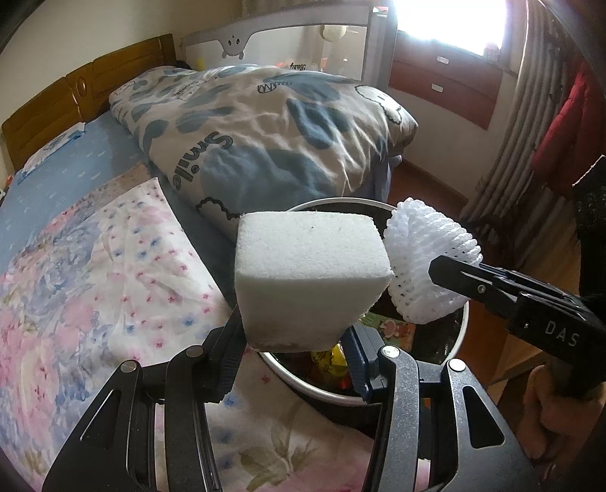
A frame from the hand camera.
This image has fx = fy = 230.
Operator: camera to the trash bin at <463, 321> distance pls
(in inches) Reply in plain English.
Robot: The camera is separated from the trash bin at <463, 321> by 5.8 inches.
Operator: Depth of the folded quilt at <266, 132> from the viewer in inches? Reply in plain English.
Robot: The distance between the lens and the folded quilt at <266, 132> is 15.0 inches.
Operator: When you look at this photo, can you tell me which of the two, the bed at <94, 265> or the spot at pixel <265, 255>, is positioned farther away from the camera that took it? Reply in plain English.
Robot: Of the bed at <94, 265> and the spot at pixel <265, 255>, the camera is farther from the bed at <94, 265>.
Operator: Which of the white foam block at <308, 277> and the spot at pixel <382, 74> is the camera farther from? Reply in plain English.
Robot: Comparing how far the white foam block at <308, 277> and the spot at pixel <382, 74> are from the camera, the farther is the spot at pixel <382, 74>.
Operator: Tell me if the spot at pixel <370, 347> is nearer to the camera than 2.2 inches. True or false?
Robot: False
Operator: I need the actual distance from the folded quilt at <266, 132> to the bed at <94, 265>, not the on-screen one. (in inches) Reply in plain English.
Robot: The estimated distance from the bed at <94, 265> to the folded quilt at <266, 132> is 13.6 inches.
